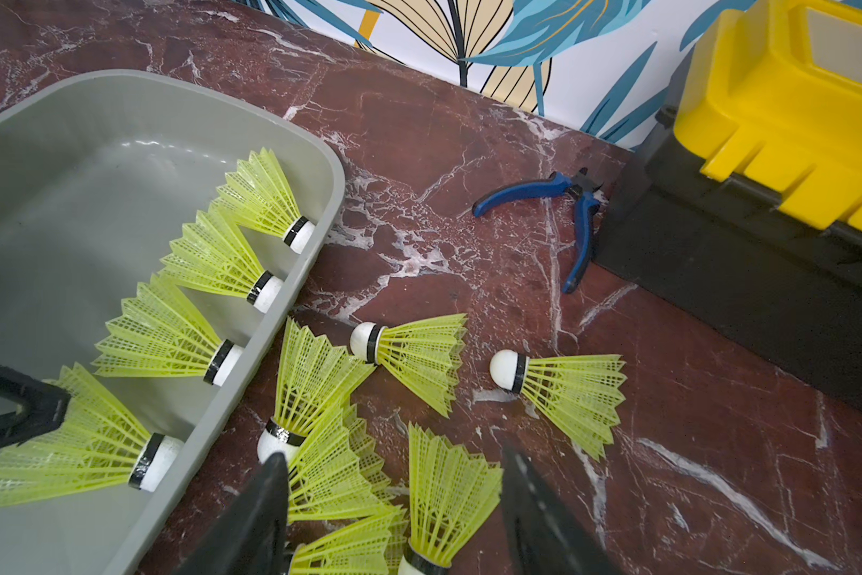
**If the gripper were lined up over the yellow lid at column 796, row 113 but meant to reach the pinched shuttlecock at column 100, row 452, which way should it shift in the image, left or right?**
left

**Gripper's leading side when heading for the yellow lid at column 796, row 113, camera view: right or left?**
right

